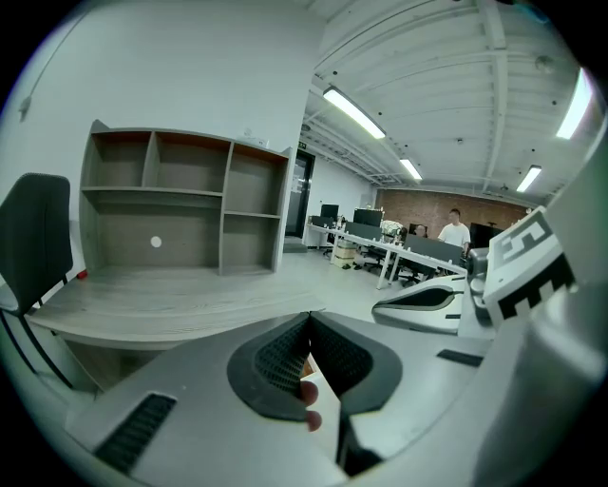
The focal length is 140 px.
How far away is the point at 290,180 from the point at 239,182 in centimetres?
26.7

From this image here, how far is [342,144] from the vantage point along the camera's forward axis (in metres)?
2.770

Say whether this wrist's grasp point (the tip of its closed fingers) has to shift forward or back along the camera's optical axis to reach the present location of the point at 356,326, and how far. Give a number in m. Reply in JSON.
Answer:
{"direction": "back", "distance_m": 0.031}

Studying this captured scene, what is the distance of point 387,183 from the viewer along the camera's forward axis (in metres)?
4.704

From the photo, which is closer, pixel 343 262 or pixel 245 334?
pixel 245 334

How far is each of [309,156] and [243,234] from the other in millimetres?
3674

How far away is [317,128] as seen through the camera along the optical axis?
2325 mm

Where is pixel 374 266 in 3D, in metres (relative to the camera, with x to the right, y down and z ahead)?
(1.640, 0.576, 3.180)

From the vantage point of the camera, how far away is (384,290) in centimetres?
221.7

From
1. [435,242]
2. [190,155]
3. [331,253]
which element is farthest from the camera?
[331,253]

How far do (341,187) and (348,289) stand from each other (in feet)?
10.846

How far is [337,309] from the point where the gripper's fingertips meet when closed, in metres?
1.715

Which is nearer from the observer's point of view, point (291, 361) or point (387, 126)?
point (291, 361)

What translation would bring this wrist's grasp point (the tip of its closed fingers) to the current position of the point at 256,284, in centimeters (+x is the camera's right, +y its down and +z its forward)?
(-20.5, 11.9, 44.5)

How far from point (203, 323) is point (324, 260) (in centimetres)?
322.2

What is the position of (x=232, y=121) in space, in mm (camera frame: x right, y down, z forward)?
(-336, -559, 503)

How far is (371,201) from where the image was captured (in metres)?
5.141

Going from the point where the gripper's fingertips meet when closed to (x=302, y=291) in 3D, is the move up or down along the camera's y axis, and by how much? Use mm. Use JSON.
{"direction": "down", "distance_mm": 148}

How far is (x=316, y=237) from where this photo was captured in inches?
167.02

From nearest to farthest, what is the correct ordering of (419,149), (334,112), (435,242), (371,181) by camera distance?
(435,242) < (334,112) < (419,149) < (371,181)

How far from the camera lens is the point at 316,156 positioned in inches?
141.95

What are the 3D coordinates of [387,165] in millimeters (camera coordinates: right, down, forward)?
(2349, -2230, 3517)

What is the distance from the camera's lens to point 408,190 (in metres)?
4.208

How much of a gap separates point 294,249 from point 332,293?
1887 millimetres

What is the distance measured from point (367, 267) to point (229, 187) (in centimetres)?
336.4

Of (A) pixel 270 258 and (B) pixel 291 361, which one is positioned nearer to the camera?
(B) pixel 291 361

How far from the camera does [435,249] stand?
5.106 ft
